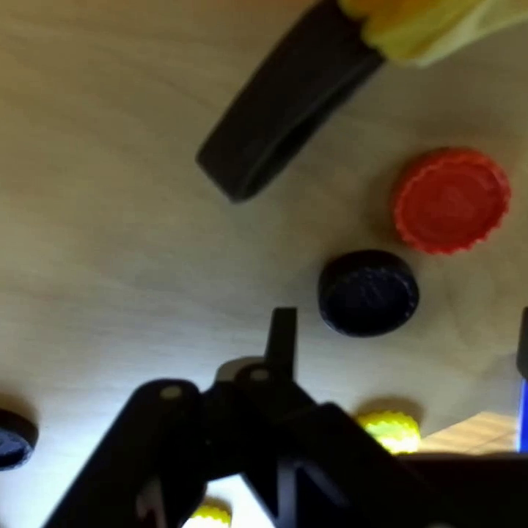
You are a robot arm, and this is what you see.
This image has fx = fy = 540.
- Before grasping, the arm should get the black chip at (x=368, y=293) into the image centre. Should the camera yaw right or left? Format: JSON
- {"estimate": "right"}
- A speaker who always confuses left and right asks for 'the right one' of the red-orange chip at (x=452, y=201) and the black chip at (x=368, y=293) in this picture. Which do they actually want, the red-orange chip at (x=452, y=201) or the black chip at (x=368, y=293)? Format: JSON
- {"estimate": "the black chip"}
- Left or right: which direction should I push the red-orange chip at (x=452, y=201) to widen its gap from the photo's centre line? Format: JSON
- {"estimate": "right"}
